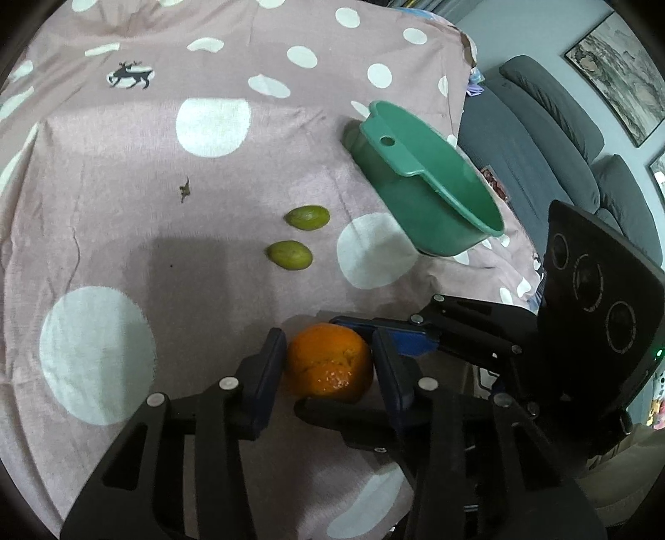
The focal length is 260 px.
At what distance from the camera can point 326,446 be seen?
10.6cm

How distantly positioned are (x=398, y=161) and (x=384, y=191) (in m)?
0.038

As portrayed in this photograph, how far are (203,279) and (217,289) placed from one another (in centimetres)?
1.1

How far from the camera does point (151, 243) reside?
12.1cm

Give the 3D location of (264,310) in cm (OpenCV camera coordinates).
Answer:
(-3.9, 2.2, 14.2)

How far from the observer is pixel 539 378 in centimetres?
8.8

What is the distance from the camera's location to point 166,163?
0.488 feet

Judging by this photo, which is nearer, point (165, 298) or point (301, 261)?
point (165, 298)

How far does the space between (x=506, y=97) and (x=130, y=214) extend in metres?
1.192

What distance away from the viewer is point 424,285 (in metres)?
0.178

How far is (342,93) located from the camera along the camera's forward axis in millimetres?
407

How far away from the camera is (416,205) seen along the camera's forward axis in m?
0.200

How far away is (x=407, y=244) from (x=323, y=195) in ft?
0.255

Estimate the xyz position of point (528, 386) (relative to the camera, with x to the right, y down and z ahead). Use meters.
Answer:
(0.095, 0.057, 0.087)

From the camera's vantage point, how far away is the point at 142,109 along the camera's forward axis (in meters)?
0.124

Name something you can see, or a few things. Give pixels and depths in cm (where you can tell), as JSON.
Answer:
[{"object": "pink polka-dot cloth", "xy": [124, 187], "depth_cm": 12.2}, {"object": "orange", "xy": [328, 364], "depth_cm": 9.9}, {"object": "green bowl", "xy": [432, 199], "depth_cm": 18.8}, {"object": "grey sofa", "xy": [540, 137]}]

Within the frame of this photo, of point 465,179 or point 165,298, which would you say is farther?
point 465,179

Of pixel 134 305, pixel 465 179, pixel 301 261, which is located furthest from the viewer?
pixel 465 179
